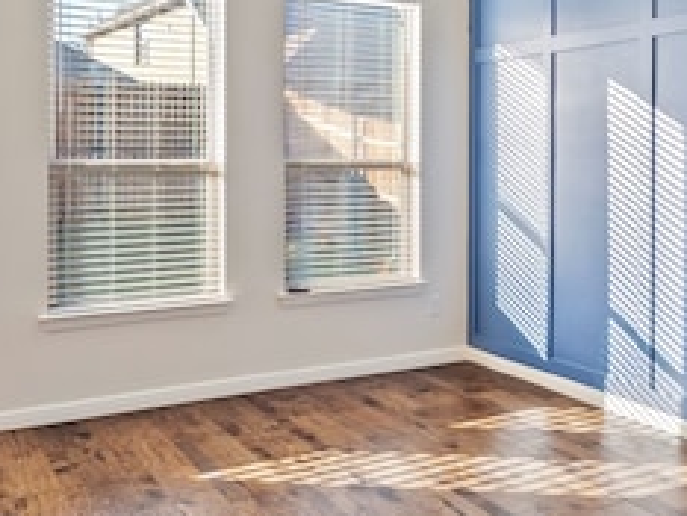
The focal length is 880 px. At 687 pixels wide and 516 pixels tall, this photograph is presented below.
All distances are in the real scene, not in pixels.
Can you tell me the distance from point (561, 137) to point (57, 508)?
2980 millimetres

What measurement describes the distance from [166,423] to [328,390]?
0.92 m

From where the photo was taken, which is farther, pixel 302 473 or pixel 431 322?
pixel 431 322

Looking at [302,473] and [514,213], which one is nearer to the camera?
[302,473]

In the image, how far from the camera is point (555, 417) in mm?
4463

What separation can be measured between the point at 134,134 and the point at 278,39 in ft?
3.04

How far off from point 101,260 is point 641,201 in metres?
2.73

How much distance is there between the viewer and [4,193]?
441 cm

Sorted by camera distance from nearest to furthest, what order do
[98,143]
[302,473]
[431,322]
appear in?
[302,473], [98,143], [431,322]

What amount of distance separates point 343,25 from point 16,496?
2929 mm

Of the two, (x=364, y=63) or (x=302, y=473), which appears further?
(x=364, y=63)

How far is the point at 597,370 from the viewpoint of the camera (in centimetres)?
464

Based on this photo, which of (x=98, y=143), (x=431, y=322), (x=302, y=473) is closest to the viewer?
(x=302, y=473)

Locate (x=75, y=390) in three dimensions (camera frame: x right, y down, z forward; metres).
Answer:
(-1.28, 0.62, 4.68)

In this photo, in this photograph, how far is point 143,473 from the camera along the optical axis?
3.91 m

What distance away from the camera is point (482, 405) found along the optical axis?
4709mm

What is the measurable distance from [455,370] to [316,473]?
6.01ft

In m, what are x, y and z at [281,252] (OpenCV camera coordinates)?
(-0.32, -0.05, 5.07)

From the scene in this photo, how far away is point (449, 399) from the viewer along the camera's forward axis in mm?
4832

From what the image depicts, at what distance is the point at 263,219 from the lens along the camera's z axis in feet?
16.4

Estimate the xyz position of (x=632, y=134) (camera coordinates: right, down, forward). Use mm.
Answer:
(1464, -624, 4268)

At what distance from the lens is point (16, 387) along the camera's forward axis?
456 cm

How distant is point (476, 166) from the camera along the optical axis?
5498 mm
